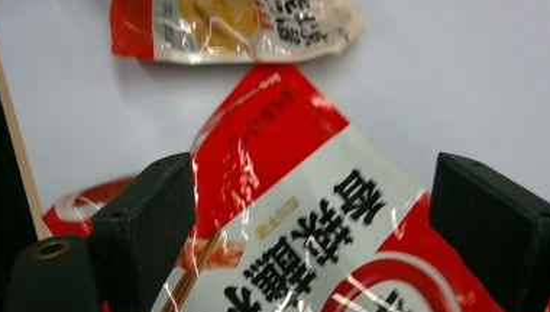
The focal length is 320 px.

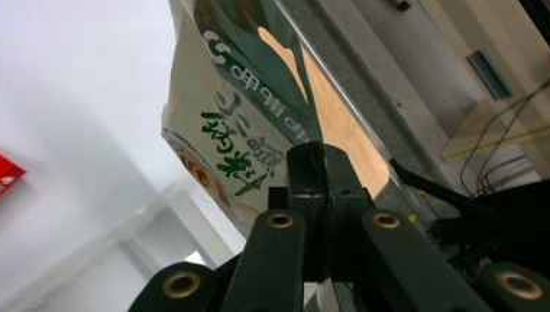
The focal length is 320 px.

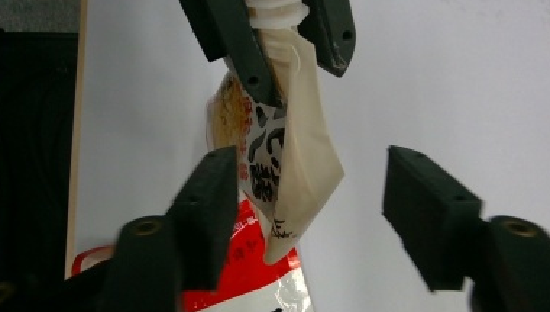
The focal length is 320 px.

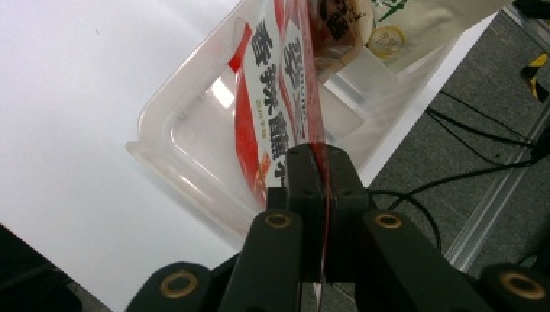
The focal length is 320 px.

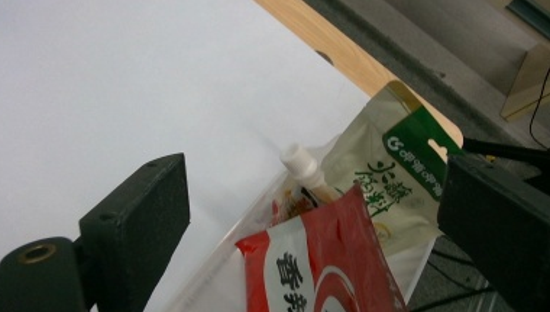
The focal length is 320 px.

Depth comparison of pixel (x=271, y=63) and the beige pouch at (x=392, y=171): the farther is pixel (x=271, y=63).
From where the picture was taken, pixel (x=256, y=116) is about 38.3 centimeters away.
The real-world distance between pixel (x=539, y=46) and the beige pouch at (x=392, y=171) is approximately 189.7 centimeters.
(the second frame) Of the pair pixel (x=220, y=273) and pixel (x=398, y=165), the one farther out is pixel (x=398, y=165).
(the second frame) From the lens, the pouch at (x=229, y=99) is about 14.0 centimeters away.
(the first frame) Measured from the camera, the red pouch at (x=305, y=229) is 15.3 centimeters away.
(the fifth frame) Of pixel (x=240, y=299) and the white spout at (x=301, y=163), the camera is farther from pixel (x=240, y=299).
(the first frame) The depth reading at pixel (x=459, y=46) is 23.6 centimeters.
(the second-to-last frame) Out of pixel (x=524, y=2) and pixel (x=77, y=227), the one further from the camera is pixel (x=524, y=2).
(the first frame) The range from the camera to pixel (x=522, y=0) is 27.3 centimeters.
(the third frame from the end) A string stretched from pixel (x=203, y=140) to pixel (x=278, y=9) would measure 18.6 centimeters.
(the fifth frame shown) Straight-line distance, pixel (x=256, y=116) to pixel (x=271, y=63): 8.6 centimeters.
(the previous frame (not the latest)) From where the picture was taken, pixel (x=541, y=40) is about 106.5 centimeters away.
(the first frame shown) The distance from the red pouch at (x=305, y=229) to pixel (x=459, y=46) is 19.4 centimeters.
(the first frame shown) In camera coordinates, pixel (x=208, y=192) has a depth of 14.2 centimeters.
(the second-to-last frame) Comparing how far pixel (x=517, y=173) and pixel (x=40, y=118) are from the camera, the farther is pixel (x=517, y=173).
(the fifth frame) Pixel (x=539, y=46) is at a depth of 155.3 centimeters.
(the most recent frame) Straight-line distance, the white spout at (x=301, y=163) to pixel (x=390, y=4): 160.2 centimeters.
